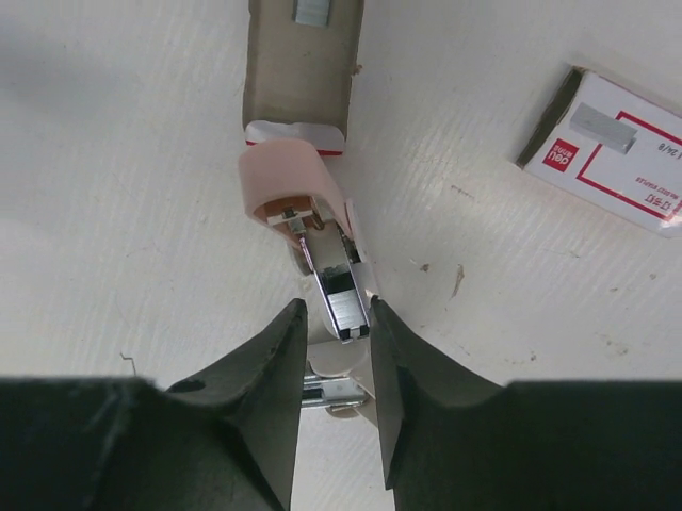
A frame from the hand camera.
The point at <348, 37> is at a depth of 15.0 centimeters.
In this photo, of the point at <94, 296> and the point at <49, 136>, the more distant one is the point at <94, 296>.
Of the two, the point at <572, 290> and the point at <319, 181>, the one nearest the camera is the point at <319, 181>.
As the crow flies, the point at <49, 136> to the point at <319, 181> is 13.2 centimeters.
